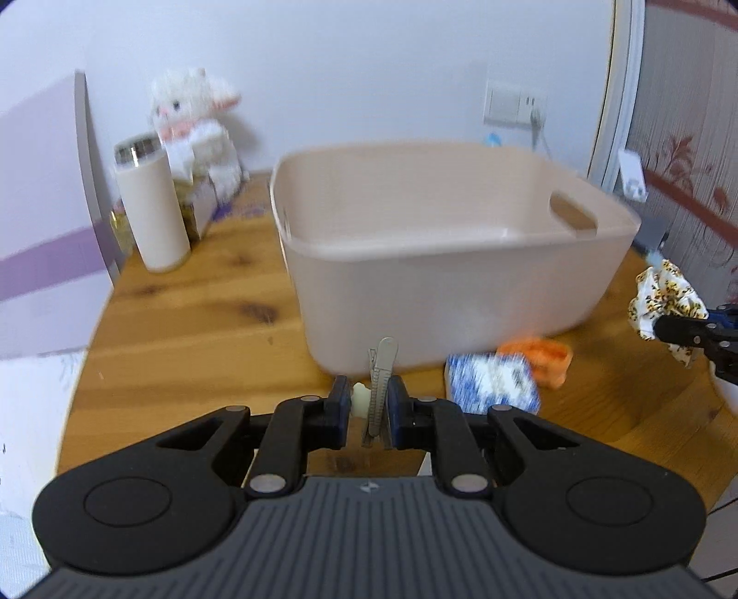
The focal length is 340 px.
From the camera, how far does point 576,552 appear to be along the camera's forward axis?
0.117ft

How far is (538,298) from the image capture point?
0.736 ft

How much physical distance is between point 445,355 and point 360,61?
539 millimetres

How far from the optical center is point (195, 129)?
1.344 feet

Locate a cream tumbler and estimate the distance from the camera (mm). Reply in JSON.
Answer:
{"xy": [151, 208], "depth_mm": 306}

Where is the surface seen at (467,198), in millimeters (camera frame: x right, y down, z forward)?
(116, -120, 382)

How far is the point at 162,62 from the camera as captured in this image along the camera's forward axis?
1.310ft

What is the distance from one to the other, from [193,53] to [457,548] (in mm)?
663

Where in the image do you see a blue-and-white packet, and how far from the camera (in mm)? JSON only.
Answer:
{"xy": [494, 385], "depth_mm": 220}

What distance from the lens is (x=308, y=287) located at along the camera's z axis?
0.617ft

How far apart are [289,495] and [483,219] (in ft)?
1.324

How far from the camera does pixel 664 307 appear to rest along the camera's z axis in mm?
158

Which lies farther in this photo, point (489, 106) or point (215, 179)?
point (489, 106)

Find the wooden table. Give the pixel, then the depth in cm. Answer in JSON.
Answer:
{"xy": [185, 349], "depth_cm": 26.7}

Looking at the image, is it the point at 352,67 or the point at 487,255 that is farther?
the point at 352,67

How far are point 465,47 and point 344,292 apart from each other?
24.75 inches

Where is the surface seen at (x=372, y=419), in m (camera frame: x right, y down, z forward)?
(0.001, 0.047, 0.132)

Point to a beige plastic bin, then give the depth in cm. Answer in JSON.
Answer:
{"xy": [461, 277], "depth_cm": 18.9}

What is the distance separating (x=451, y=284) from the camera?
0.192 meters

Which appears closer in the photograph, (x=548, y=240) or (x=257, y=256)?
(x=548, y=240)

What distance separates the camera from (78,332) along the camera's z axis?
1.746ft

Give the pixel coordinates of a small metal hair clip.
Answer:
(378, 381)

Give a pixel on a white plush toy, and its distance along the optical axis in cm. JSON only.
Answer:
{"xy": [194, 125], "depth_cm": 41.2}
